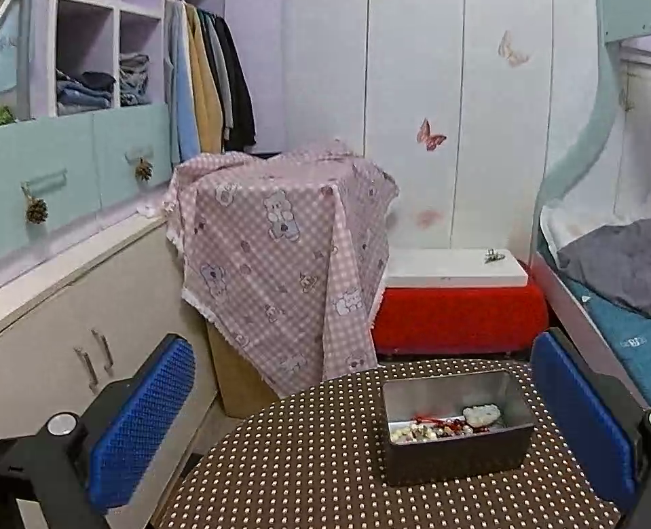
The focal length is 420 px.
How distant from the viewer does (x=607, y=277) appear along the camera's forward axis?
1189mm

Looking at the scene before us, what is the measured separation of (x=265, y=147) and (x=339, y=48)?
1.647 feet

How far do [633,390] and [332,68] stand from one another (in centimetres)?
154.5

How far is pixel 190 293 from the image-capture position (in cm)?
113.7

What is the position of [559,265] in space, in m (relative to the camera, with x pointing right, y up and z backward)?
(0.874, -0.020, -1.404)

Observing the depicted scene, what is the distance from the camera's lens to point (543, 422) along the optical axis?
413 mm

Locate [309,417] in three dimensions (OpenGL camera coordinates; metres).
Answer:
(-0.021, -0.178, -0.466)

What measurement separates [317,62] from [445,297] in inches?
41.53

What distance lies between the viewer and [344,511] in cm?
34.2

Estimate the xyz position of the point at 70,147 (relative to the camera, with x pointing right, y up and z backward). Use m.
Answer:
(-0.566, 0.238, -0.773)

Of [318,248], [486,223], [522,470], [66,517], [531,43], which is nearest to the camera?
[66,517]

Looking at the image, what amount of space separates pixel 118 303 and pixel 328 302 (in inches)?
20.38

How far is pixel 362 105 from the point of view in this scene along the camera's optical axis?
1.609 meters

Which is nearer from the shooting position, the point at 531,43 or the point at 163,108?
the point at 163,108

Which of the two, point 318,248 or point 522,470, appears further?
point 318,248

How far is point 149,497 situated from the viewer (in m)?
0.936

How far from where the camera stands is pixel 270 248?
110.3 cm

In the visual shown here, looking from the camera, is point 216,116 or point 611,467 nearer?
point 611,467

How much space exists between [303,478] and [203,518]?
0.108 m

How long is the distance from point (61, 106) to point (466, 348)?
5.096 ft

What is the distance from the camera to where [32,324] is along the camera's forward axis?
59.8 centimetres

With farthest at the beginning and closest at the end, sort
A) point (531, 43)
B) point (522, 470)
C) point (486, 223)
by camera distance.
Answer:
point (486, 223) > point (531, 43) > point (522, 470)

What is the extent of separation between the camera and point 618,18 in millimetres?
1123
